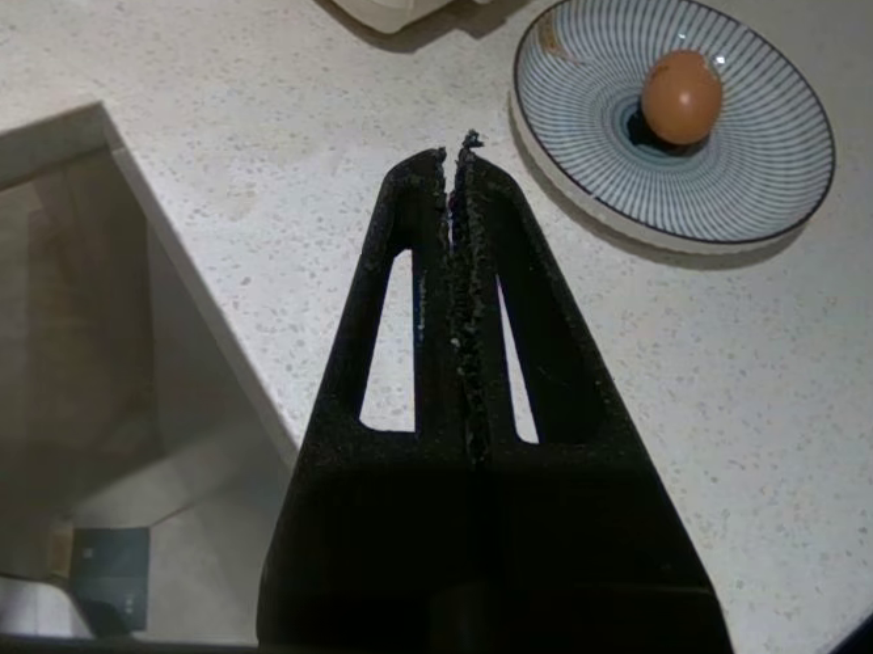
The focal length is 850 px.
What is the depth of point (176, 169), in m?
0.43
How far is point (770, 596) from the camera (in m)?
0.35
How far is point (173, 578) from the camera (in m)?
1.10
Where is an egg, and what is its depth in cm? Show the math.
Location: (683, 97)
Edge pixels: (662, 146), (699, 54)
Size in pixels = √((699 - 662)² + (146 - 54)²) = 99 px
Physical size ≈ 5.2 cm
Depth = focal length · physical size / size in pixels = 850 · 5.2 / 99 = 44.6 cm
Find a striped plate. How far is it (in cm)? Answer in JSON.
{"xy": [742, 184], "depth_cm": 46.4}
